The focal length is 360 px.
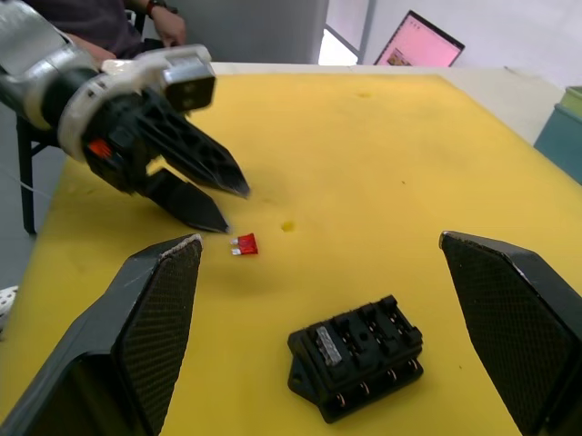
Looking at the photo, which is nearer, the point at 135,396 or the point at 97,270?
the point at 135,396

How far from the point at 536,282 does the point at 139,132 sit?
21.8 cm

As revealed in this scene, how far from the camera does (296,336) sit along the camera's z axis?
201 millimetres

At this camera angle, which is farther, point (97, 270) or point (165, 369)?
point (97, 270)

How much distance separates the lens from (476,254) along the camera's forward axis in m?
0.086

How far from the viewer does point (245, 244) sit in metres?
0.262

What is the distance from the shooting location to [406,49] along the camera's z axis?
1.057 m

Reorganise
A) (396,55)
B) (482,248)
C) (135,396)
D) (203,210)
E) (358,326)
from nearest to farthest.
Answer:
(135,396) → (482,248) → (358,326) → (203,210) → (396,55)

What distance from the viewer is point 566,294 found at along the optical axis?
2.57 inches

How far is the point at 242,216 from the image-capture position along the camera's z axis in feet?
0.937

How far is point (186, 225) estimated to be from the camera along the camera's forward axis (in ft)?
0.903

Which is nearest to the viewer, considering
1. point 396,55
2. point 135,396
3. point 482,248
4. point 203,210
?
point 135,396

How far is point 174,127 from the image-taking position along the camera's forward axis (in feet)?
0.725

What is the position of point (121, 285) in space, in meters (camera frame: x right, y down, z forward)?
(-0.033, 0.013, 0.069)

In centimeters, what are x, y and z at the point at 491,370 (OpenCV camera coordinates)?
(4.5, 3.5, 8.0)

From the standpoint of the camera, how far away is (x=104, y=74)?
0.770ft

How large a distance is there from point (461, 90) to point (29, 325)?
0.630m

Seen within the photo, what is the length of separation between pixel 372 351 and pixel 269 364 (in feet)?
0.189

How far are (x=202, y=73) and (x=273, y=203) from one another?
115 mm

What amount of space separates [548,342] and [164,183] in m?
0.273

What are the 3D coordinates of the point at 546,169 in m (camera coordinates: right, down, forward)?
(0.296, -0.054, 0.410)

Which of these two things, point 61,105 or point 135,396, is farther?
point 61,105
